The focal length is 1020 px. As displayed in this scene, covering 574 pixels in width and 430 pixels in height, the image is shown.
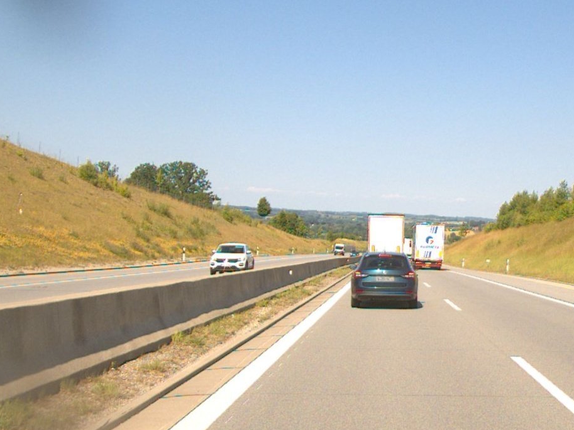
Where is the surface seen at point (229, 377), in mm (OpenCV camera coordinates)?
(-687, 1875, 12364)

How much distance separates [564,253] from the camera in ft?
250

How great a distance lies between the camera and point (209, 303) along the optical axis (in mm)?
19732

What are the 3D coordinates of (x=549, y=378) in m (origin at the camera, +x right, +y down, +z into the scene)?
(3.17, 1.89, 12.00)

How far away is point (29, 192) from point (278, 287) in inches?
2086

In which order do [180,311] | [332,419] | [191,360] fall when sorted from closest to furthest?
[332,419] < [191,360] < [180,311]

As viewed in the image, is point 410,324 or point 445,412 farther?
point 410,324

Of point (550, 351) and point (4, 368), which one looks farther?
point (550, 351)

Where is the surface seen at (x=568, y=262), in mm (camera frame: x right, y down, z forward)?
(18925, 3051, 66954)

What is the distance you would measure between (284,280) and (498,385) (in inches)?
891

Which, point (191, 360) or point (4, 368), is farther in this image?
point (191, 360)

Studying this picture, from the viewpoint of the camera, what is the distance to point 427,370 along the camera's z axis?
42.2 feet

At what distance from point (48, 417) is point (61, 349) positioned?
2.36m

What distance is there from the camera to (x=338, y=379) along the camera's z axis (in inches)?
471

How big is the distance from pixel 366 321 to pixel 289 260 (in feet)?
46.9

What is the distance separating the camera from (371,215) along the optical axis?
71.7 meters

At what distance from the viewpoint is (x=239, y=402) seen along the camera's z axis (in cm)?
1022

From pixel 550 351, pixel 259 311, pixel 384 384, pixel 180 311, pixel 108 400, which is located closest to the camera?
pixel 108 400

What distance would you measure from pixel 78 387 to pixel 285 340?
6.89m

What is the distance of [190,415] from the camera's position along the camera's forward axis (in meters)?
9.40

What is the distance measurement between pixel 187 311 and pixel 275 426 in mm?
8974

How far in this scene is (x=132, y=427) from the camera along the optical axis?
914 cm

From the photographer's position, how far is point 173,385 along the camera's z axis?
38.0 feet
